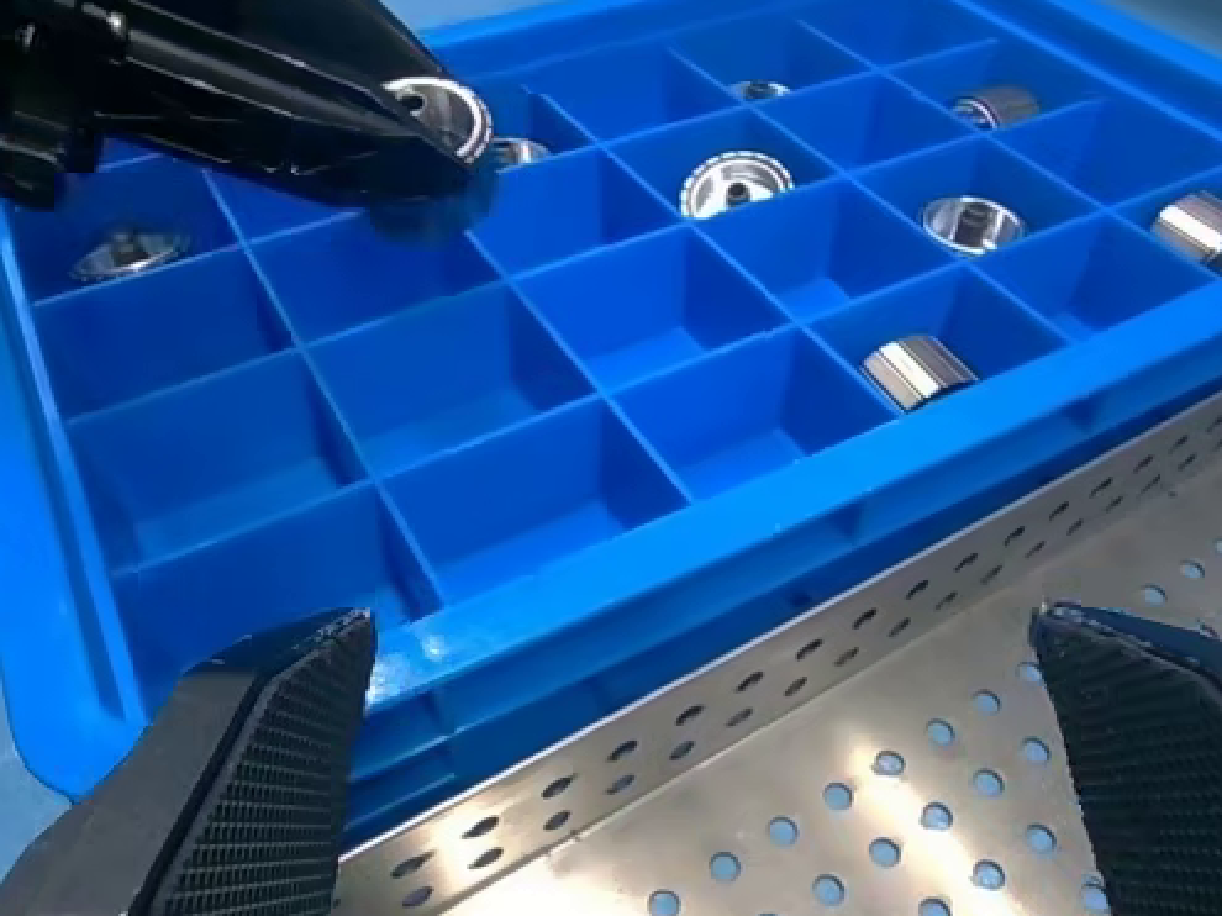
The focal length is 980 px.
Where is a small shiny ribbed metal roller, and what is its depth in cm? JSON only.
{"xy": [912, 369], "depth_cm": 25.0}
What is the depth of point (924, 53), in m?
0.392
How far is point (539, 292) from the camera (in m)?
0.266
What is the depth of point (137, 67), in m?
0.174
